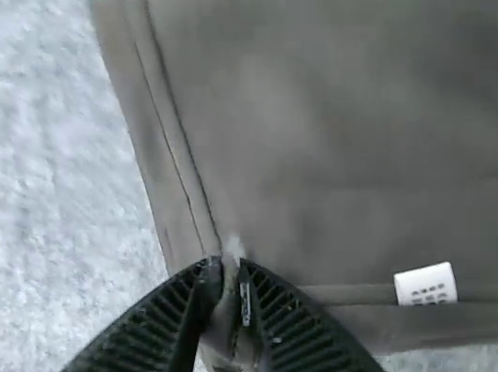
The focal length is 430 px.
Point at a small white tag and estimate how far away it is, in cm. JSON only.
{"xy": [425, 283], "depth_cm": 15.4}
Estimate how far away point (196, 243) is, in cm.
15.3
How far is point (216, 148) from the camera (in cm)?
15.2
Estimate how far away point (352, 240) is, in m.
0.153
